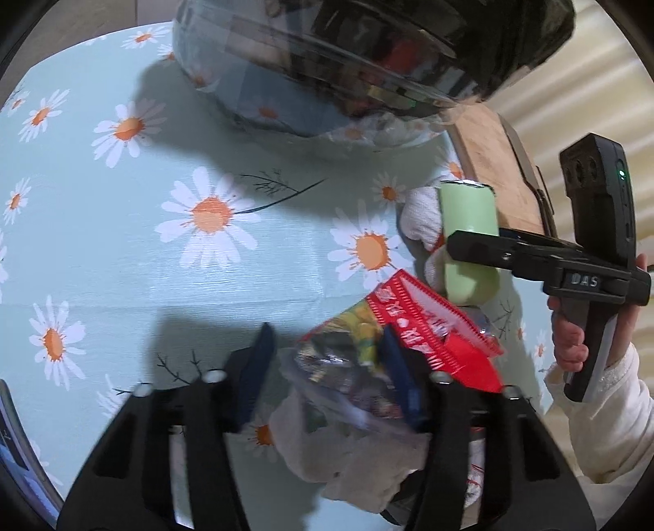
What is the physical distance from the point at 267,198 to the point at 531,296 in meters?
0.362

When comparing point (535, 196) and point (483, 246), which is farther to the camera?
point (535, 196)

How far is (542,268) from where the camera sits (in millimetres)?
97

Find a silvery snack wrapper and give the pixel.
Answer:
[343, 368]

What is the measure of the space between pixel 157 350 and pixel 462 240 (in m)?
0.181

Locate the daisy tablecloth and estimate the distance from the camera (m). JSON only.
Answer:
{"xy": [229, 262], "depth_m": 0.129}

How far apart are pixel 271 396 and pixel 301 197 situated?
0.393 ft

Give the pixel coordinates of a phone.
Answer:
(16, 458)

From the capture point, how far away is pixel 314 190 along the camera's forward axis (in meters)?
0.159

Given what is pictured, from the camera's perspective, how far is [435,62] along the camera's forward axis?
0.219 ft

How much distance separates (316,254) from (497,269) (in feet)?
0.408

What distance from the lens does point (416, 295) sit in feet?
0.462

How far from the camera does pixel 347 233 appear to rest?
162mm

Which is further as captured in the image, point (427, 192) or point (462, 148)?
point (462, 148)

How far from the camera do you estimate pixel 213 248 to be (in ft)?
0.416

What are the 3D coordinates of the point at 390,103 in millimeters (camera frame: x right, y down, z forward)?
(30, -75, 97)

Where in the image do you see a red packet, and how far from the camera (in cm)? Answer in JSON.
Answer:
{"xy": [433, 327], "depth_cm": 13.6}

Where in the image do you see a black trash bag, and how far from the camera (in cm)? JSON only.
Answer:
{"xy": [368, 53], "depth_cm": 6.8}

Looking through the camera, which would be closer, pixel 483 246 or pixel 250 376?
pixel 250 376

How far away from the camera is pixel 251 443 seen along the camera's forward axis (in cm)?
11.1

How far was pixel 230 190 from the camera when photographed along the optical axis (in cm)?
13.7

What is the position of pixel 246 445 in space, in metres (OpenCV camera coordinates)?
(-0.045, 0.101, 0.110)
